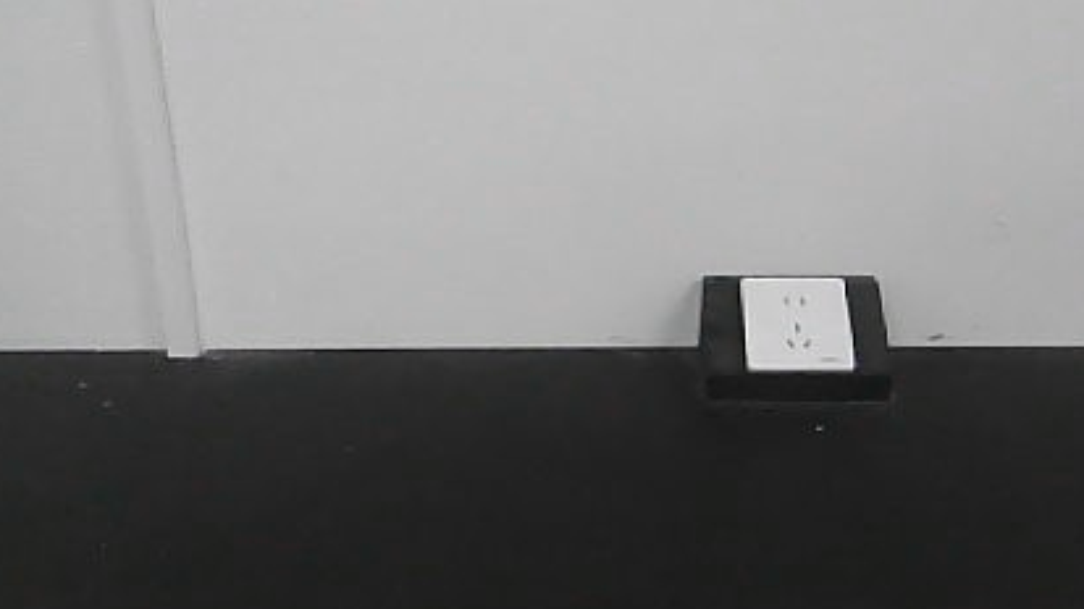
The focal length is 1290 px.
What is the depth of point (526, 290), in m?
1.087
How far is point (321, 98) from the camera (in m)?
1.008
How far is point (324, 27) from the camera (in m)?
0.986
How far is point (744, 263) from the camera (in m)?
1.075
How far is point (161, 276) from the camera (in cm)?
106.9
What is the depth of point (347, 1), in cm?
97.9
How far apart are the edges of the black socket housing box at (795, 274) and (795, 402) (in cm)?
10.9
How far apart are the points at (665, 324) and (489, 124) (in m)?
0.226
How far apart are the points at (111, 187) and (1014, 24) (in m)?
0.730
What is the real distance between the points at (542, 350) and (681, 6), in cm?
31.4
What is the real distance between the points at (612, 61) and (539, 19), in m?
0.065
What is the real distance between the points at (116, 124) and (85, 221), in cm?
9.4
